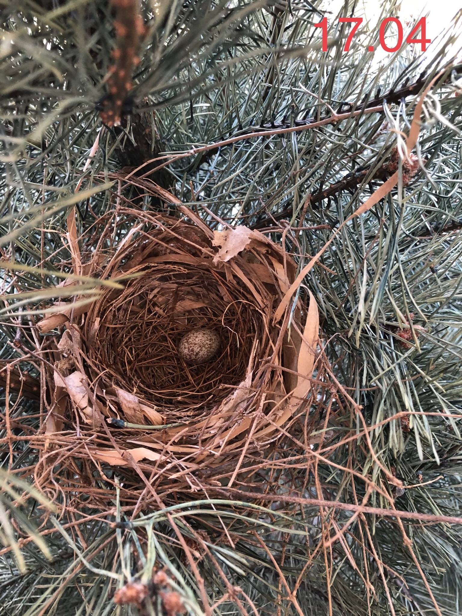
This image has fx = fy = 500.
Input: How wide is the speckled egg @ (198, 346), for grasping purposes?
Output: Roughly 2.2 cm
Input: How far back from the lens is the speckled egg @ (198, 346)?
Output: Roughly 32.4 cm
